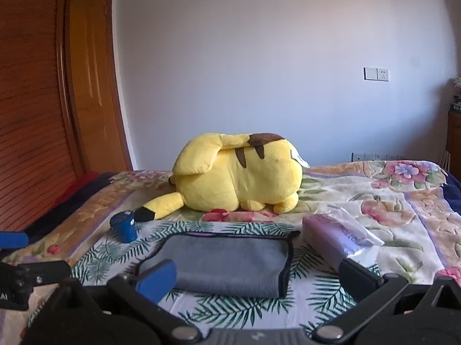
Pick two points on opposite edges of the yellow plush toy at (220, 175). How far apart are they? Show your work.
Real size ~ 21.6 cm
Endpoints: (218, 133), (222, 208)
Size in pixels = sqrt((222 - 218)**2 + (208 - 133)**2) = 75 px
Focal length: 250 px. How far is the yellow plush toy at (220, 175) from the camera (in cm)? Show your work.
Depth = focal length * real size / size in pixels = 250 * 21.6 / 75 = 72.0 cm
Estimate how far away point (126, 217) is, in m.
0.548
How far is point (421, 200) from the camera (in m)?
0.655
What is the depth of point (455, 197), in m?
0.649
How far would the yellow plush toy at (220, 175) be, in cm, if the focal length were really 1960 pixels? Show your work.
Depth = focal length * real size / size in pixels = 1960 * 21.6 / 75 = 564.5 cm
